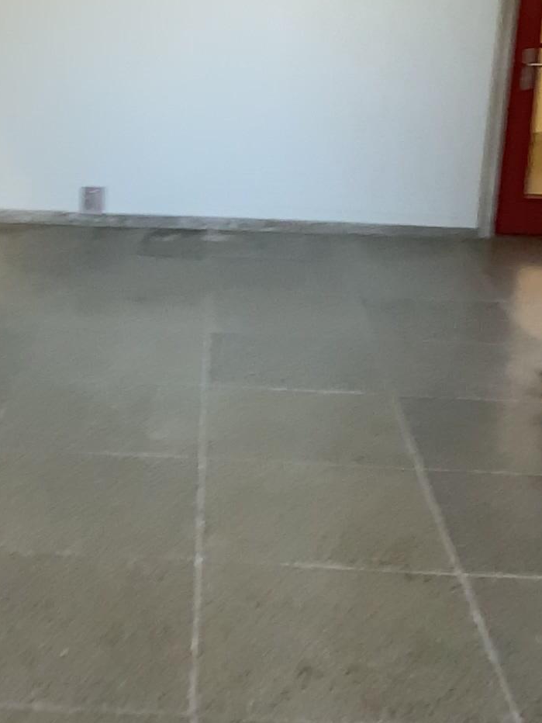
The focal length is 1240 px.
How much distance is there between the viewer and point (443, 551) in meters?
3.38

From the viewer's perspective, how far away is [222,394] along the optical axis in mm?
4385

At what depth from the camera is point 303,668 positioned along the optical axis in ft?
9.24

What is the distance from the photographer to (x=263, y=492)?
12.0 ft

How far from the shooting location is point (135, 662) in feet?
9.14

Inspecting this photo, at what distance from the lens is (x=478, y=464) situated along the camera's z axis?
3.95 metres

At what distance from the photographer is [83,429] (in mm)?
4017

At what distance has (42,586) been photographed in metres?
3.06
